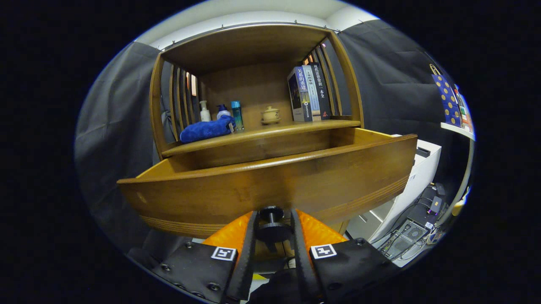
<question>Give me the range from the camera to the white bottle at column 205, row 112. In m, please.</question>
<answer>Approx. 0.562 m.</answer>
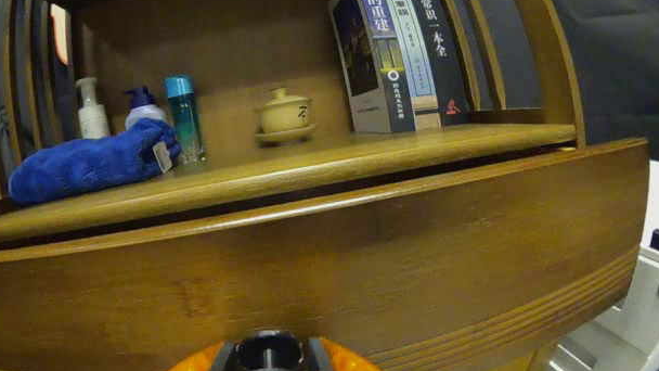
<question>Give me the range from the camera to the blue-capped bottle at column 141, row 107. In m, please.</question>
<answer>Approx. 0.479 m.</answer>
